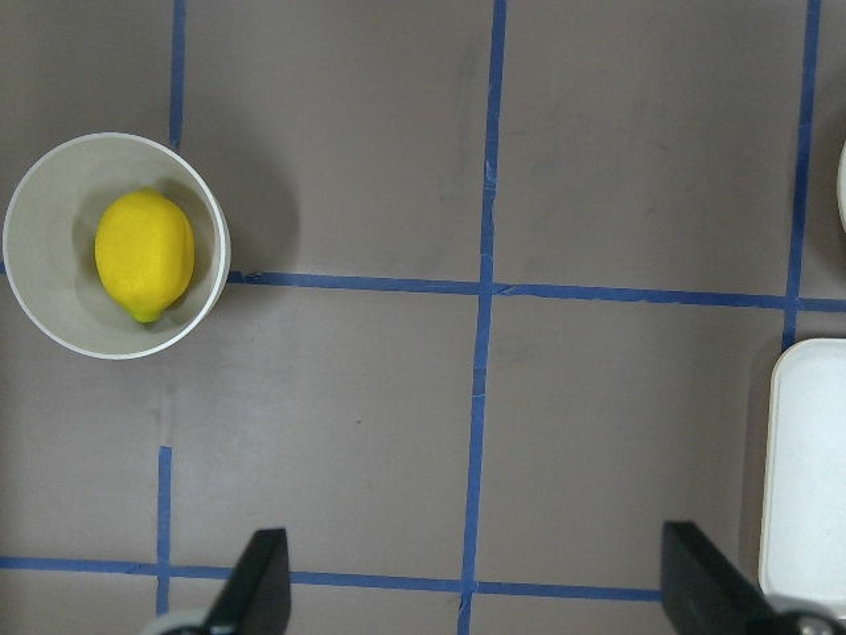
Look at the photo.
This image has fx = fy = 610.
To line the gripper up with the bowl @ (60, 199), it needs to move 10.7 in left.
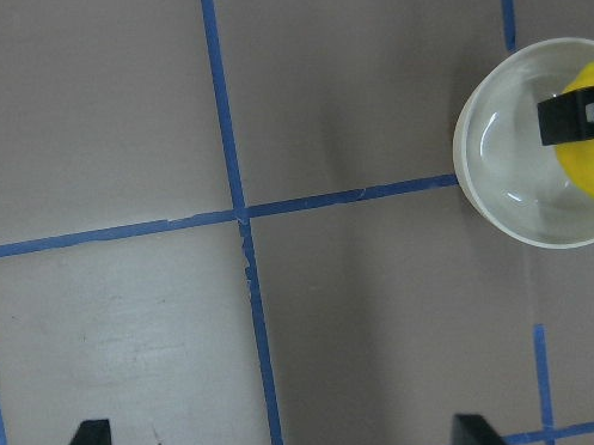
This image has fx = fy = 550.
To line the gripper up with the bowl @ (512, 178), it needs to move 8.5 in right.
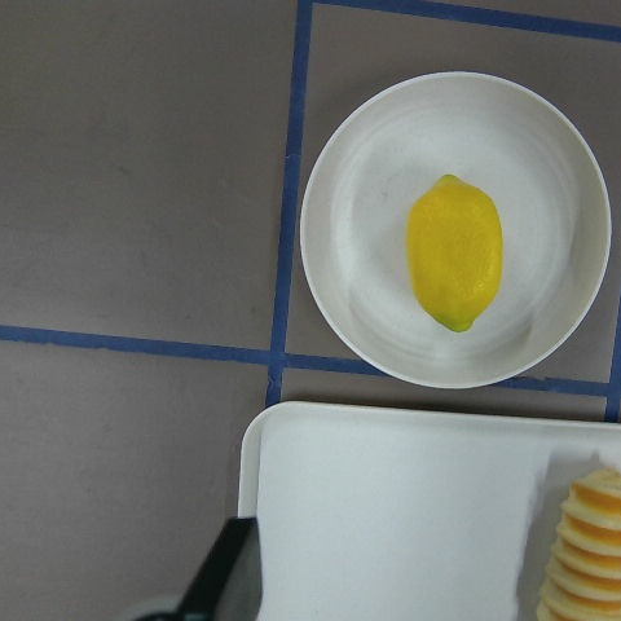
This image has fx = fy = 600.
To line the gripper up with the bowl @ (479, 128), it needs to move 1.7 in right.
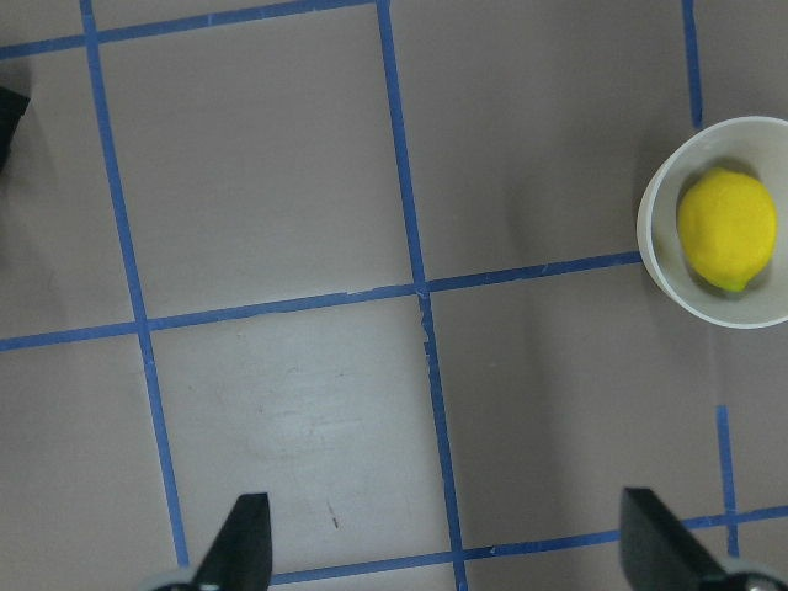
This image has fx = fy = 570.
To line the gripper up with the bowl @ (745, 144), it needs to move 9.8 in right.
